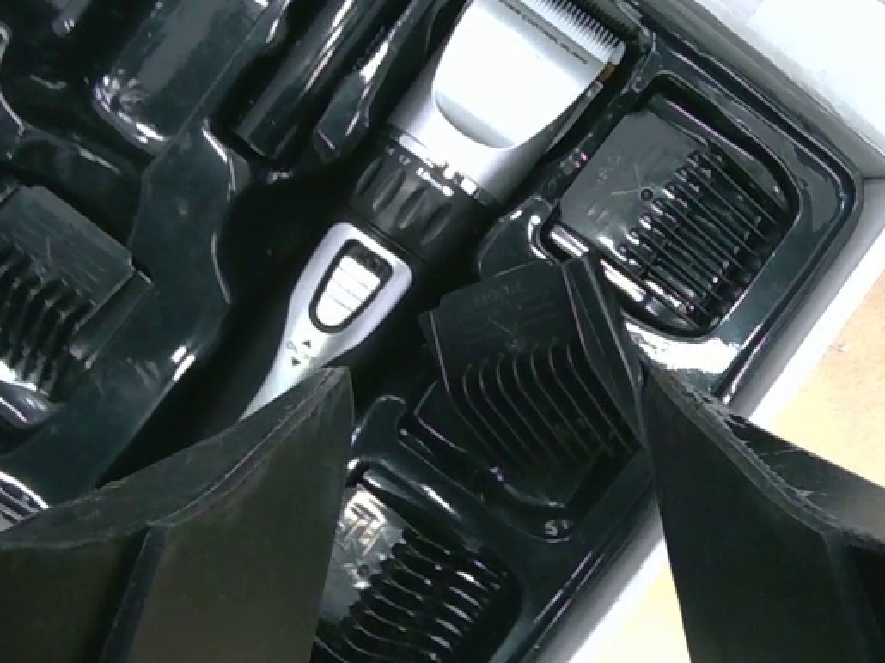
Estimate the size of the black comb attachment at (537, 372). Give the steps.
Real span ≈ 5.6 cm
Edges: (499, 277), (582, 483)
Span in pixels = √((582 − 499)² + (483 − 277)²) = 222 px
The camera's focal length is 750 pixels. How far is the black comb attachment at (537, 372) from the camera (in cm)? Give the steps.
Depth = focal length × real span ÷ span in pixels = 750 × 5.6 ÷ 222 = 18.9 cm
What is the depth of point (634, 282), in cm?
18.5
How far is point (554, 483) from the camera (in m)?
0.188
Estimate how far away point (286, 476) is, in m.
0.097
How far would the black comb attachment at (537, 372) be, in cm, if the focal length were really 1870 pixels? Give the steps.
Depth = focal length × real span ÷ span in pixels = 1870 × 5.6 ÷ 222 = 47.2 cm
